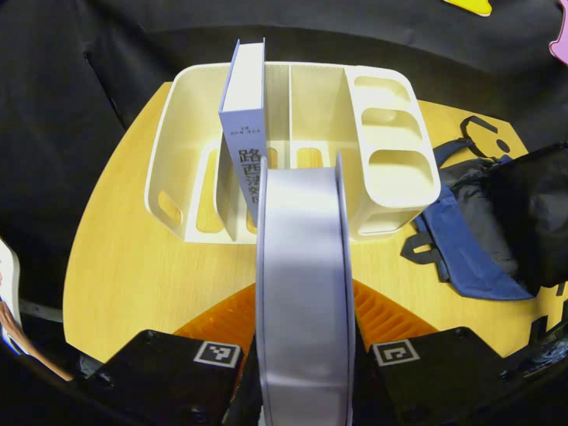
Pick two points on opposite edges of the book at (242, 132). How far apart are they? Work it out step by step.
Physical size ~ 3.4 cm
Edges: (223, 132), (265, 132)
Size in the image = 265 - 223 = 42 px
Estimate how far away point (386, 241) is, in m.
0.37
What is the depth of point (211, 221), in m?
0.36
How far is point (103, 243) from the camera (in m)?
0.32
